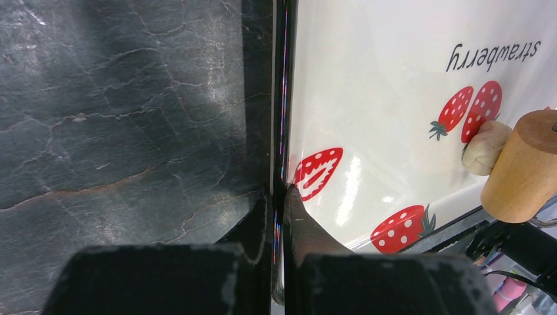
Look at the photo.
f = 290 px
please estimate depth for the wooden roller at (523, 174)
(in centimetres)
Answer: 20.1 cm
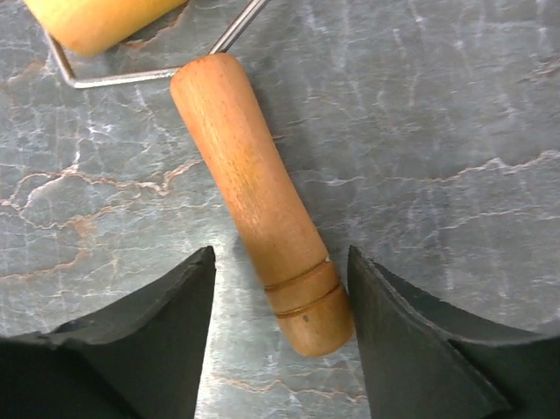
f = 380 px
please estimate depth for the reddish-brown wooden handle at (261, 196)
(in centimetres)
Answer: 13.8 cm
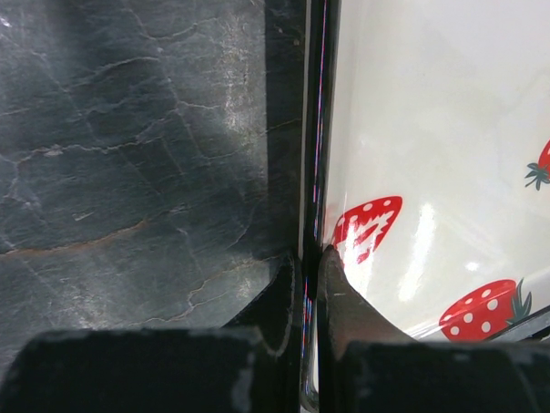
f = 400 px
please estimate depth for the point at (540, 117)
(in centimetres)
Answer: 16.5 cm
